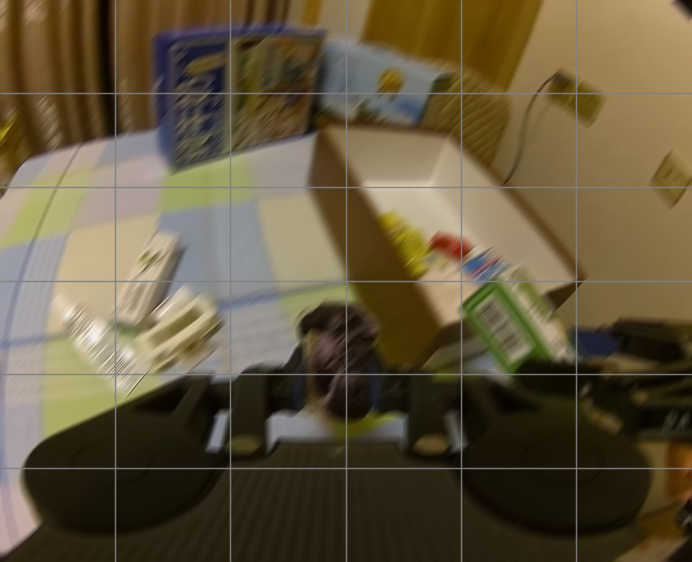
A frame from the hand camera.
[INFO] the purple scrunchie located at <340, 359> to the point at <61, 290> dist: 37.4 centimeters
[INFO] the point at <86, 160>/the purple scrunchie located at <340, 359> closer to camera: The purple scrunchie located at <340, 359>
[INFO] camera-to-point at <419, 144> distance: 50.6 centimeters
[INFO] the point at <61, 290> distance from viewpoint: 29.0 centimeters
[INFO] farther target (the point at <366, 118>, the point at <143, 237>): The point at <366, 118>
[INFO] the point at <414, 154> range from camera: 52.3 centimeters
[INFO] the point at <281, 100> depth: 50.9 centimeters
